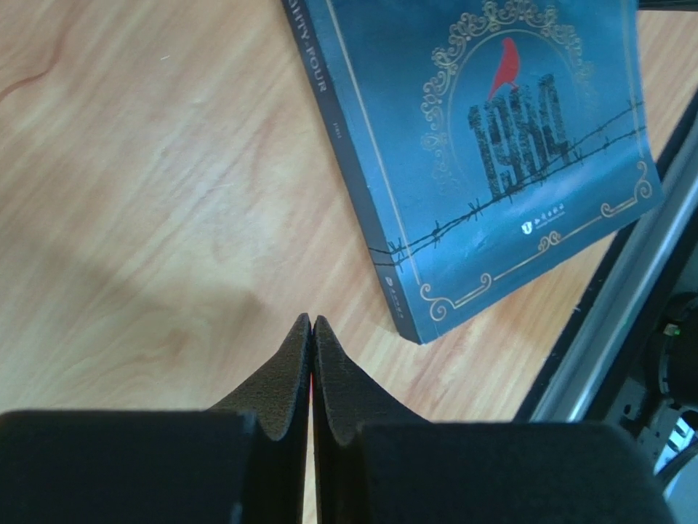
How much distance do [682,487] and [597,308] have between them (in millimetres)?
169

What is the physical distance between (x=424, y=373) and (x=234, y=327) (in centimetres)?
9.2

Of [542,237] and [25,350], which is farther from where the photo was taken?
[542,237]

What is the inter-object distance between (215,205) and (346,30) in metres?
0.07

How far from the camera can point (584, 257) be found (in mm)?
256

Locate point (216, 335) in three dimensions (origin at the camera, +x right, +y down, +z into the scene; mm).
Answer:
(-47, 26, 163)

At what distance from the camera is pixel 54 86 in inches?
5.06

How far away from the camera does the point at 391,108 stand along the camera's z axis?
168mm

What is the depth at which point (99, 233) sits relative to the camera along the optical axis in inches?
5.49

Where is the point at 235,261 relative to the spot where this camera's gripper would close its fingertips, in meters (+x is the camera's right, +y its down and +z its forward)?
(-0.028, -0.020, 0.014)

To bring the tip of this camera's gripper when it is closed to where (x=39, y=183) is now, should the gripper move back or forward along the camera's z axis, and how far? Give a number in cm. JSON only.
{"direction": "back", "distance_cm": 1.9}

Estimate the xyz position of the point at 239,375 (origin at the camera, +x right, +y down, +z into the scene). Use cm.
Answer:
(-4.0, 4.1, 16.9)

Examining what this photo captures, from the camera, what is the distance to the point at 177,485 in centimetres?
3.0

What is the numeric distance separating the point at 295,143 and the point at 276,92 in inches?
0.72

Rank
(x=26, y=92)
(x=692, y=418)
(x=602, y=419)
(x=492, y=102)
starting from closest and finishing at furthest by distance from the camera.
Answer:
(x=26, y=92) < (x=492, y=102) < (x=602, y=419) < (x=692, y=418)

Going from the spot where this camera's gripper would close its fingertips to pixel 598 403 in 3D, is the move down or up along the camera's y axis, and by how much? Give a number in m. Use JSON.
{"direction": "down", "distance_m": 0.059}

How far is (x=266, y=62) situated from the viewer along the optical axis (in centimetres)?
15.8

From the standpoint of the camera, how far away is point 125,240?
14.3 centimetres

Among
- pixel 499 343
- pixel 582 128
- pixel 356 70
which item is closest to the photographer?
pixel 356 70

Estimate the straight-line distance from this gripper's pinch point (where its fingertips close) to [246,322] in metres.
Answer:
0.03

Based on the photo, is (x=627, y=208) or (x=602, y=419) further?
(x=602, y=419)

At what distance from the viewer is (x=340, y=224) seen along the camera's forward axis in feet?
0.59

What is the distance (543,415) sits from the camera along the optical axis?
26.4 cm

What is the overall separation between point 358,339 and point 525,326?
0.317 ft

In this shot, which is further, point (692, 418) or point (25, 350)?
point (692, 418)

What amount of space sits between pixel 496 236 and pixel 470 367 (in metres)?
0.07

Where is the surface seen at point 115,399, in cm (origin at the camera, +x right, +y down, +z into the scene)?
(-7.7, 4.5, 14.9)
